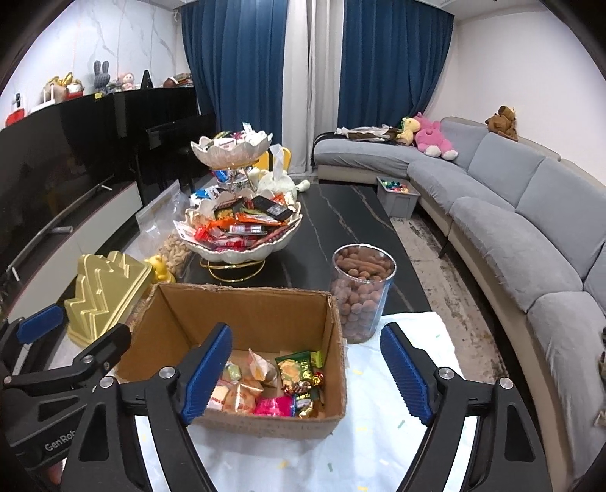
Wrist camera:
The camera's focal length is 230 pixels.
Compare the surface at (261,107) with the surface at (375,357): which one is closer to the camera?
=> The surface at (375,357) is in front.
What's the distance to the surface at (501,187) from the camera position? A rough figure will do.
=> Somewhere near 116 centimetres.
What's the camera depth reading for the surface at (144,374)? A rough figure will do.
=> The camera is 21 centimetres from the surface at (144,374).
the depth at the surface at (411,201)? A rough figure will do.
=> I'd say 152 centimetres.
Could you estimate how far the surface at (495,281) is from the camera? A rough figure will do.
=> 73 centimetres or so.
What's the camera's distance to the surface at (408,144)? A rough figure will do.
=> Estimated at 196 centimetres.
